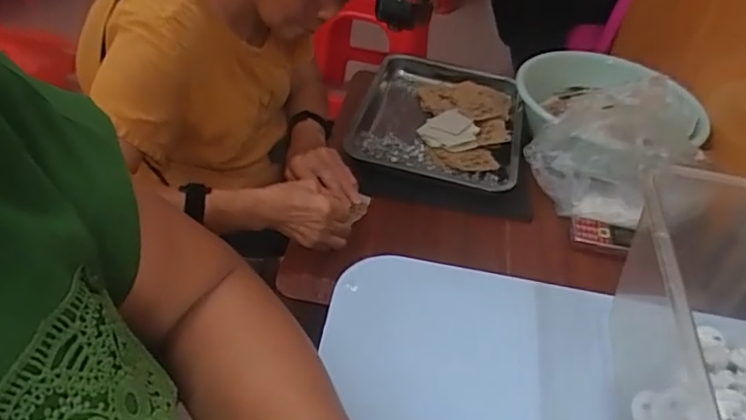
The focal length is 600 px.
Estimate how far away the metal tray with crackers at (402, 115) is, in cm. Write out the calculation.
Opposite edges: (356, 109), (521, 149)
True size ≈ 27.5 cm
Size in pixels = sqrt((521 - 356)^2 + (149 - 109)^2) = 170 px
Depth = focal length * true size / size in pixels = 600 * 27.5 / 170 = 97.1 cm
